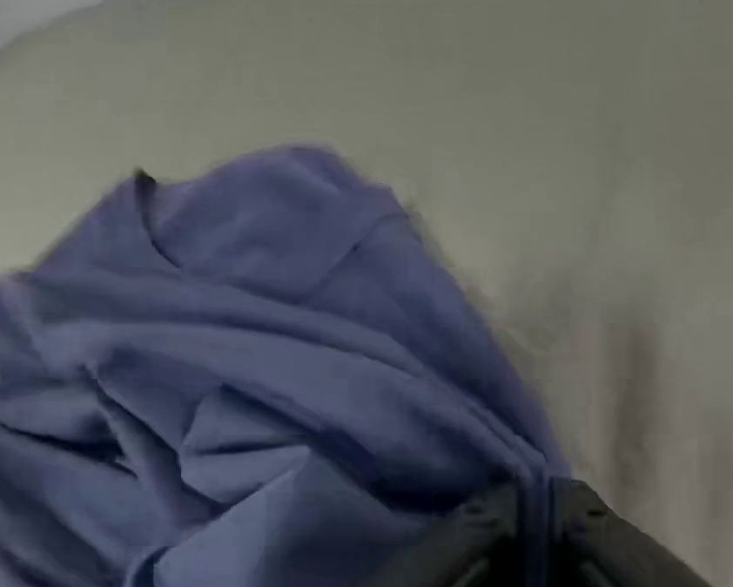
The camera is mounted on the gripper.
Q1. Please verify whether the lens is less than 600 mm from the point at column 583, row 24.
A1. Yep.

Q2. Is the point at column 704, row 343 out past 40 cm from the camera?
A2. Nope.

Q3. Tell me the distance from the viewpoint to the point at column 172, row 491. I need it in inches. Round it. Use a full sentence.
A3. In this image, the depth of the point at column 172, row 491 is roughly 7 in.

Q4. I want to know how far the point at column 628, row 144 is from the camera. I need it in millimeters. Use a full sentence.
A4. The depth of the point at column 628, row 144 is 209 mm.

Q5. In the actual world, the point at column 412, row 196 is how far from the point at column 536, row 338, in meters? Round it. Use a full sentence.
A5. The actual distance between the point at column 412, row 196 and the point at column 536, row 338 is close to 0.10 m.

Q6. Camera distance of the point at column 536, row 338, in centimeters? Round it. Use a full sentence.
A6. Relative to the camera, the point at column 536, row 338 sits at a depth of 17 cm.

